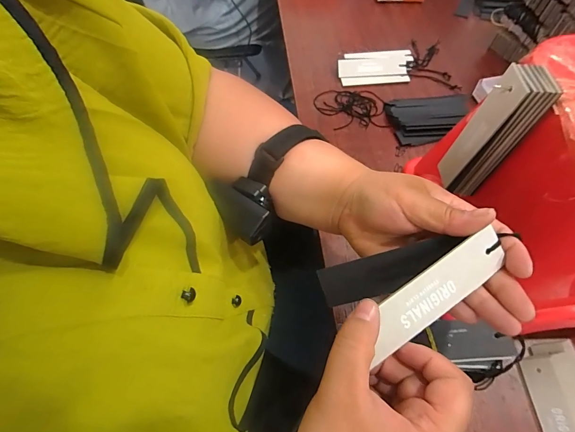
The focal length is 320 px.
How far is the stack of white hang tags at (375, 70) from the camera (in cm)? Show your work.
Endpoints: (337, 66), (413, 60)
Actual span ≈ 14.4 cm
Apparent span = √((413 − 337)² + (66 − 60)²) = 76 px
Distance = focal length × actual span ÷ apparent span = 320 × 14.4 ÷ 76 = 60.6 cm
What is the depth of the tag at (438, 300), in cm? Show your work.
Endpoints: (374, 348), (502, 248)
Actual span ≈ 10.5 cm
Apparent span = √((502 − 374)² + (348 − 248)²) = 162 px
Distance = focal length × actual span ÷ apparent span = 320 × 10.5 ÷ 162 = 20.7 cm
